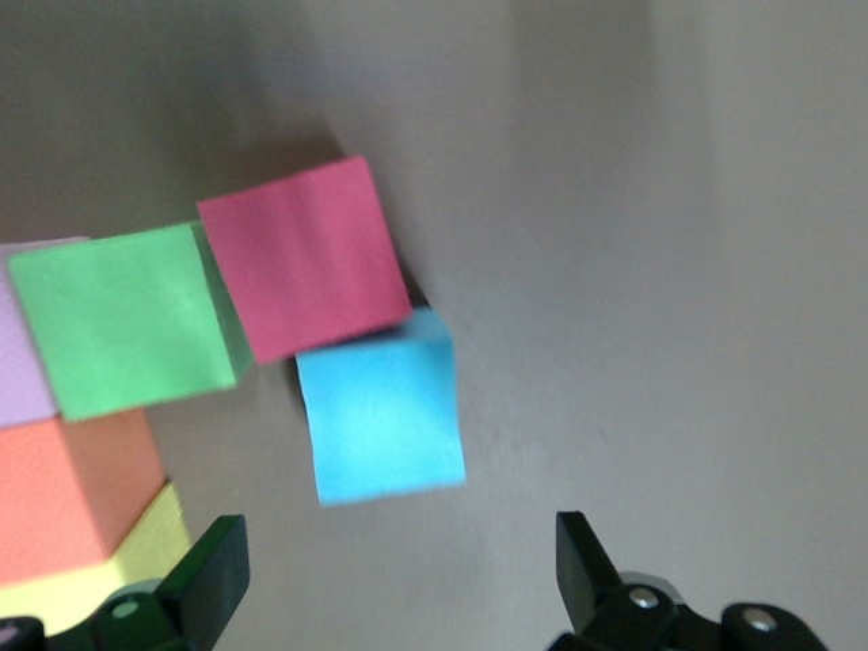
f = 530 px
[request] Which way does the green block located at 130,315 travel if it's shoved outward, away from the photo's middle, right or left?
[reply] Left.
[request] Hit the orange block located at 79,480 sideways toward the nearest side edge of the frame. Which way is that, left or right?
[reply] Left.
[request] Does dragging the green block located at 130,315 rightward take it away from the middle of the image?
[reply] No.
